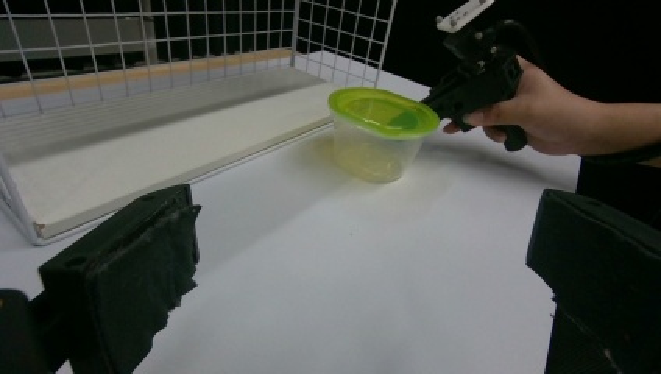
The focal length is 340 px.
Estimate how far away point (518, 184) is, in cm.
37.1
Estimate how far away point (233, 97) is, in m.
0.400
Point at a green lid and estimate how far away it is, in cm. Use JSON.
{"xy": [379, 111], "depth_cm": 36.6}
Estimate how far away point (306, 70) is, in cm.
52.2
